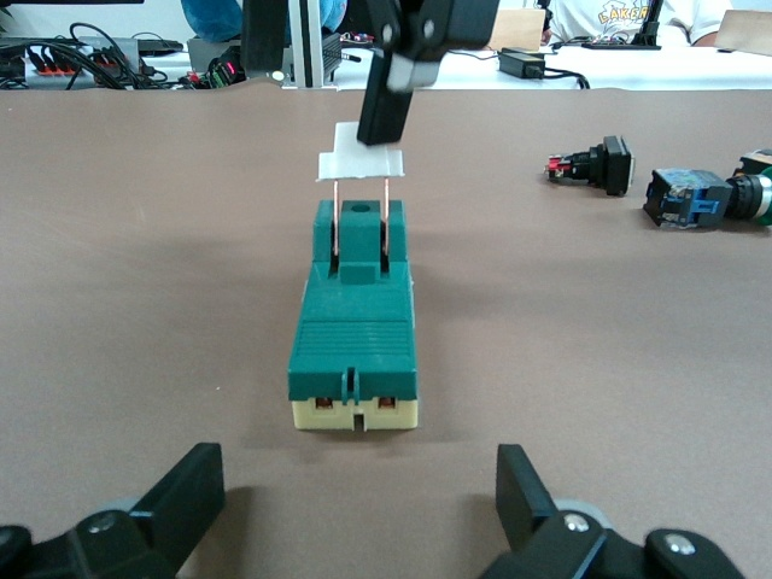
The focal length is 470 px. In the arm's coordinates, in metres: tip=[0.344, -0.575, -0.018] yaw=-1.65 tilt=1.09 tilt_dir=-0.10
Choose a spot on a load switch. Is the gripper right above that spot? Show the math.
Load switch: pixel (352, 327)
Going straight down, the gripper lands at: (360, 471)
Offset right in the image ~ -0.002 m
Offset up in the image ~ 0.031 m
Image right, in the arm's axes = (cos(yaw), sin(yaw)) = (cos(-1.65), sin(-1.65)) = (-0.079, -0.997)
Image up, in the arm's axes = (-sin(yaw), cos(yaw)) = (0.997, -0.079)
Move = offset right * image right + offset up * image up = -0.002 * (-0.079, -0.997) + 0.031 * (0.997, -0.079) = (0.031, 0.000) m
New position = tip + move = (0.344, -0.575) + (0.031, 0.000) = (0.375, -0.575) m
Length of the move = sqrt(0.031**2 + 0.000**2) = 0.031 m
Lined up (within 0.02 m)? 0.031 >= 0.02, so no
